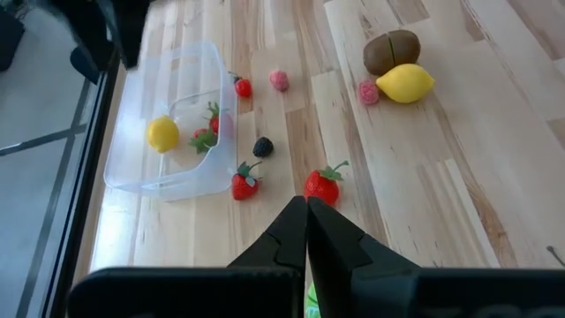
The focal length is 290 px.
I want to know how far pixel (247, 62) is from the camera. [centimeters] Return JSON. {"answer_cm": 44.3}
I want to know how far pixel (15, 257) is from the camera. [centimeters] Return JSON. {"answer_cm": 159.9}
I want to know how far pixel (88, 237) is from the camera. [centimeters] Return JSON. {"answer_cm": 38.9}
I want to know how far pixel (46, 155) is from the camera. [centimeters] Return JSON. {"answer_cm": 190.2}
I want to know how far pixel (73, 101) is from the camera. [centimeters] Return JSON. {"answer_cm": 205.9}
